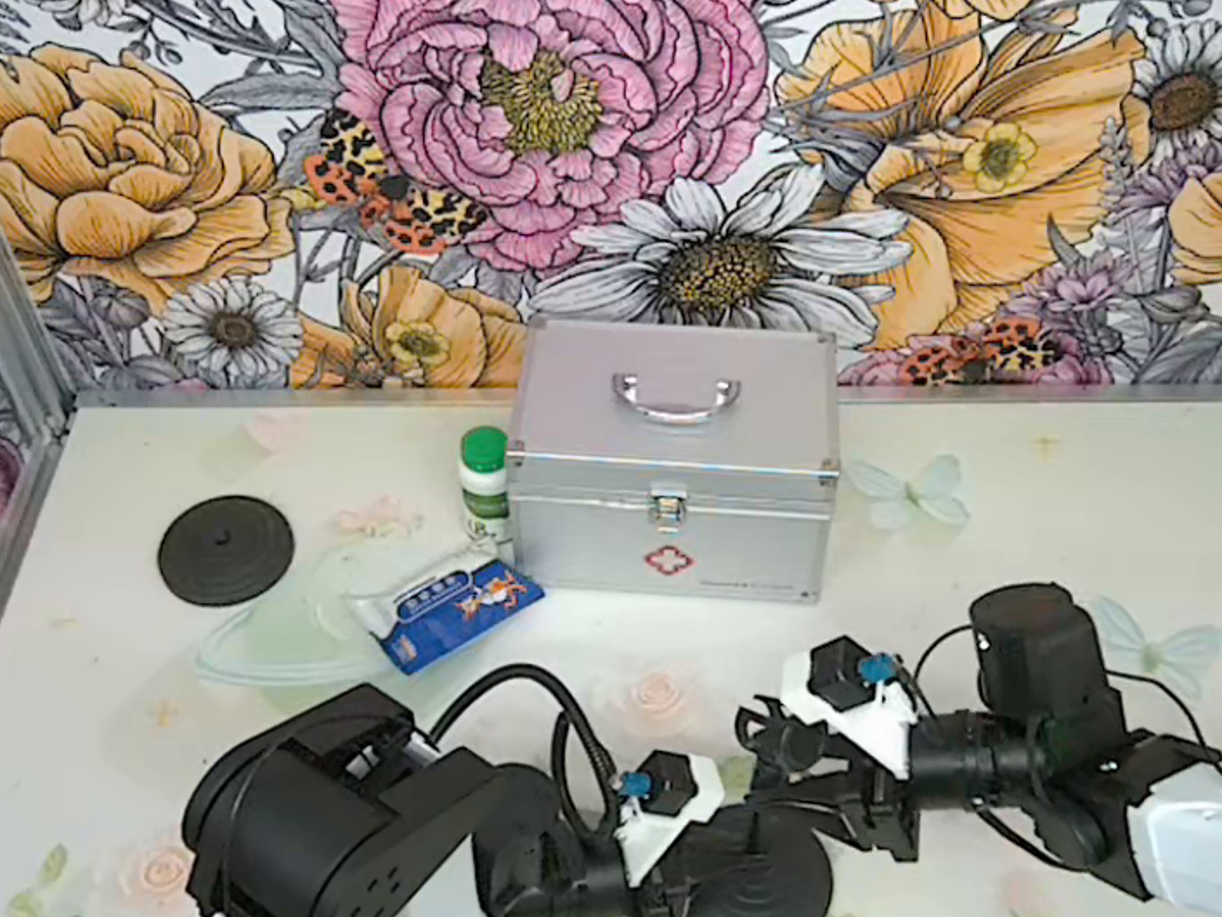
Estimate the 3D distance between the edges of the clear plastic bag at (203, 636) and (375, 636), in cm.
14.5
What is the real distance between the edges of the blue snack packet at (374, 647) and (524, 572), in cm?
13.2
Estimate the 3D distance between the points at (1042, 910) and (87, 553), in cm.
82.1
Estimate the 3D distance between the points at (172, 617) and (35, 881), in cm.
23.2
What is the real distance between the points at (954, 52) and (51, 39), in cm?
68.7
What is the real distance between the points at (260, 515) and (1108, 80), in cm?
77.6
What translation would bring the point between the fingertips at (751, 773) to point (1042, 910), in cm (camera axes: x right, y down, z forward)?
21.2, 11.3, 8.8
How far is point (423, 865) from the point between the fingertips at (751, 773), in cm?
28.4
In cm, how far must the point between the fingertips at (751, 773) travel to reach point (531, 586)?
30.6
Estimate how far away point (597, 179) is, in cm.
109.3
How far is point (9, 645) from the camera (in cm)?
107.2
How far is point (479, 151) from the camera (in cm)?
107.3
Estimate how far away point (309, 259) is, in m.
1.157
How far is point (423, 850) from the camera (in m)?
0.600
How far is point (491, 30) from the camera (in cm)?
99.5
